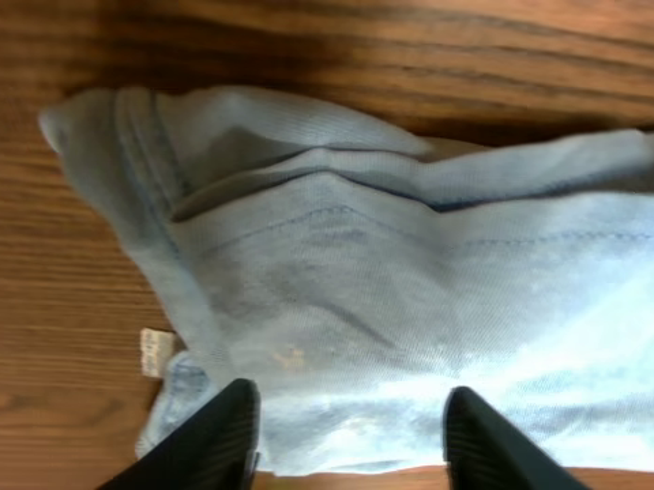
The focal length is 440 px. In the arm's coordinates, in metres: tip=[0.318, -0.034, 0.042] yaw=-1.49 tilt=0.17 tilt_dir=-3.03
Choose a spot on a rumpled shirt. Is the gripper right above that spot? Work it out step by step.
Rumpled shirt: at (435, 272)
Going straight down, the gripper lands at: (351, 282)
Error right in the picture ≈ 0.024 m
Error up in the picture ≈ 0.002 m
Picture right, in the arm's axes = (cos(yaw), sin(yaw)) = (cos(-1.49), sin(-1.49)) = (0.081, -0.997)
Picture up, in the arm's axes = (-sin(yaw), cos(yaw)) = (0.997, 0.081)
Move = error right · picture right + error up · picture up = 0.024 · (0.081, -0.997) + 0.002 · (0.997, 0.081) = (0.004, -0.024) m
Goal = tip + move = (0.318, -0.034) + (0.004, -0.024) = (0.322, -0.058) m
Distance to move = √(0.004² + (-0.024)²) = 0.024 m
Lined up (within 0.02 m)? 0.024 ≥ 0.02, so no
